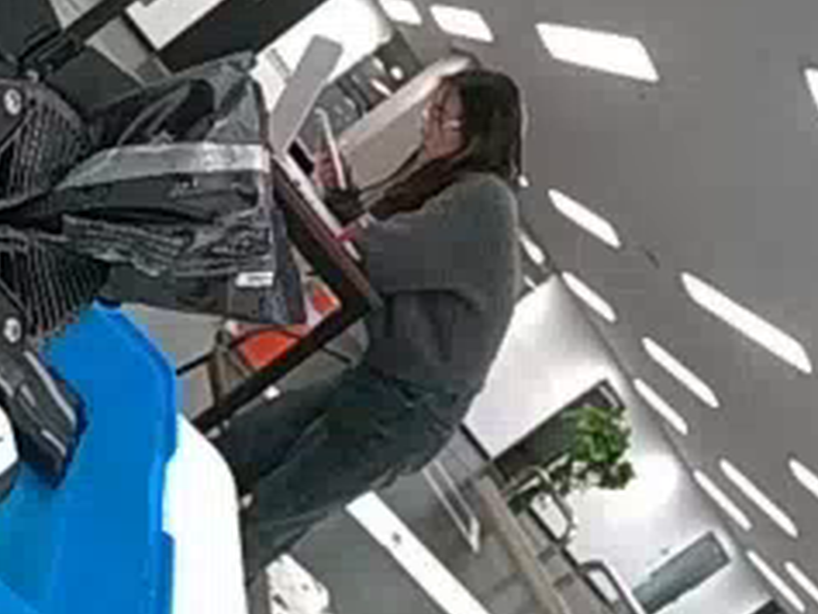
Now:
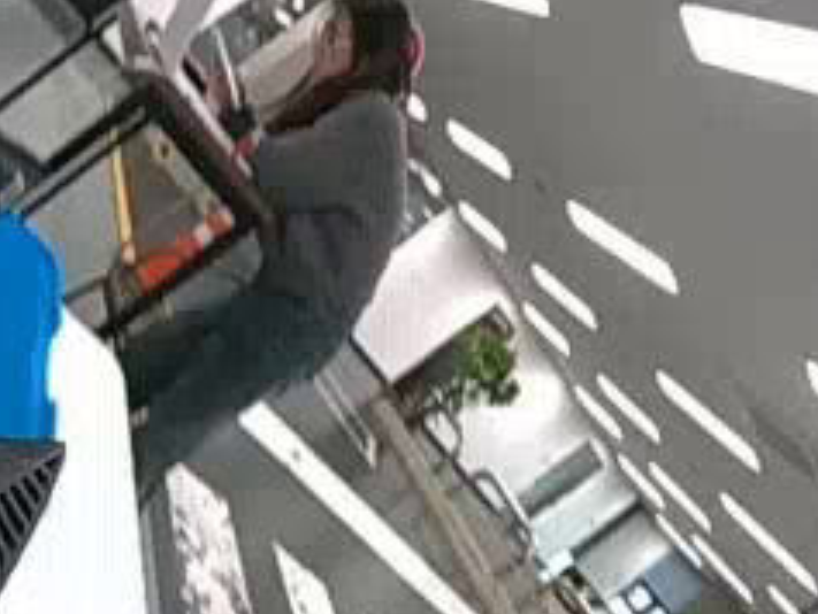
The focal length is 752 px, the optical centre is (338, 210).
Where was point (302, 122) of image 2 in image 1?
[411, 205]
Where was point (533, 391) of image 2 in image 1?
[647, 473]
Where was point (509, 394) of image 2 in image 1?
[621, 477]
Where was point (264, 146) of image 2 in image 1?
[372, 229]
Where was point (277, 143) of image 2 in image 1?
[386, 226]
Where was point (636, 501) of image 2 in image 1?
[771, 603]
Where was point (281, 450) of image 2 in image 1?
[383, 533]
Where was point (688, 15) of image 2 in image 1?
[815, 80]
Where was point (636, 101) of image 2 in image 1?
[757, 169]
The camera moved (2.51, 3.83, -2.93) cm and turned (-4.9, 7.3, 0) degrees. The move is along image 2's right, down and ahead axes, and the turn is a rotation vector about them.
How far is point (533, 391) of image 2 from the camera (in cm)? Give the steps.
Match in image 1: (647, 473)
Lens distortion: small
Without the rotation = (647, 473) rotated by (4.9, -7.3, 0) degrees = (534, 393)
Shift in y = 393 − 391 = 2 px, too small to triangulate
Estimated depth ≈ 774.0 cm
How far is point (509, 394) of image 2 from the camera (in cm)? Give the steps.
Match in image 1: (621, 477)
Lens distortion: small
Without the rotation = (621, 477) rotated by (4.9, -7.3, 0) degrees = (510, 398)
Shift in y = 398 − 394 = 4 px, too small to triangulate
Estimated depth ≈ 763.9 cm
